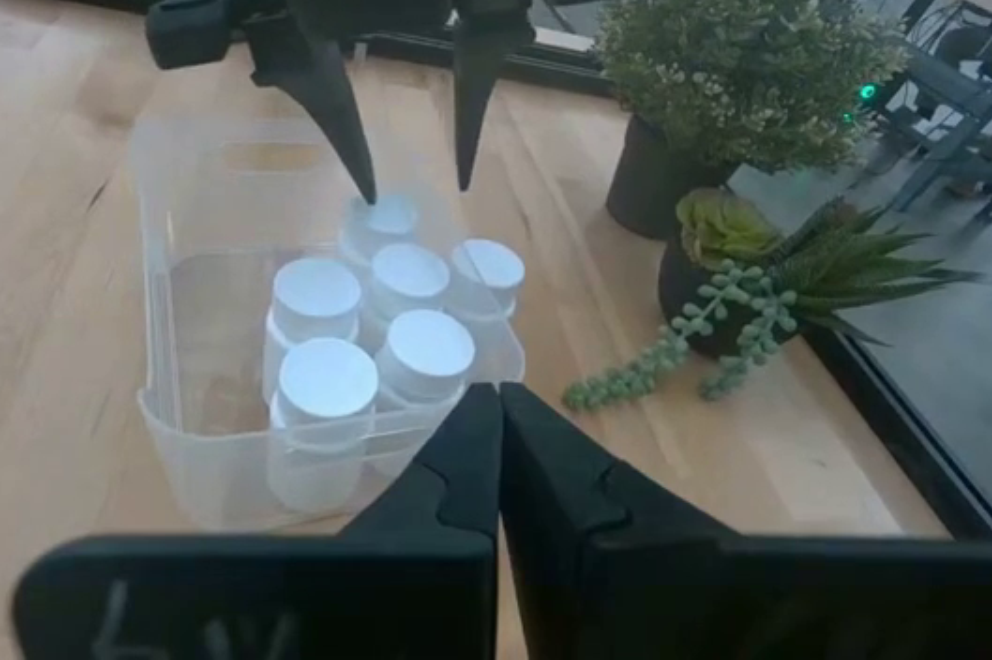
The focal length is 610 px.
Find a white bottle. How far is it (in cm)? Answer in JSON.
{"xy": [319, 407], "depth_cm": 20.8}
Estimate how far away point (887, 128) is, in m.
3.334
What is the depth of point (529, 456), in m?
0.078
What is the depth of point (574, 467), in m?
0.073
